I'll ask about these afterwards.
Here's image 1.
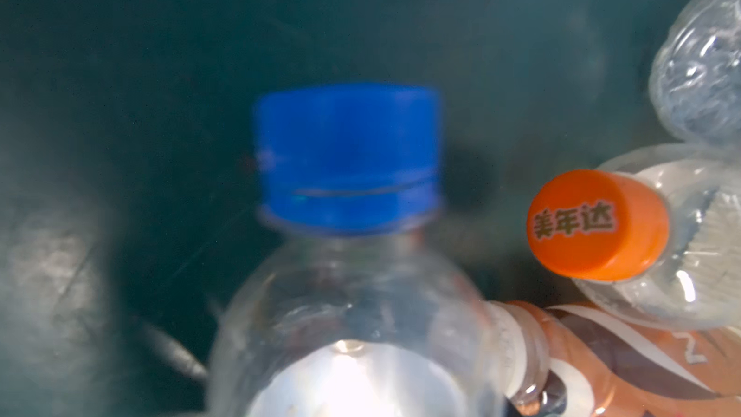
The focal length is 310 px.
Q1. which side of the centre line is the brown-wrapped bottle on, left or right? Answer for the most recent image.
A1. Right.

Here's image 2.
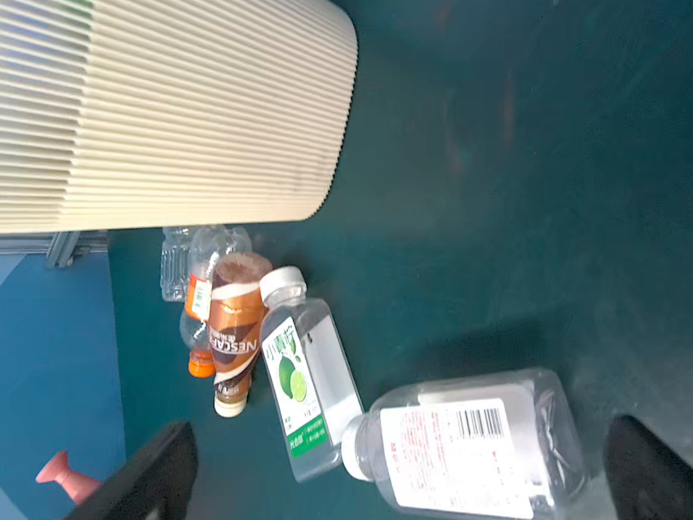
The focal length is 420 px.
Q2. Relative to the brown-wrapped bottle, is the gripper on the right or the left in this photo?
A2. Right.

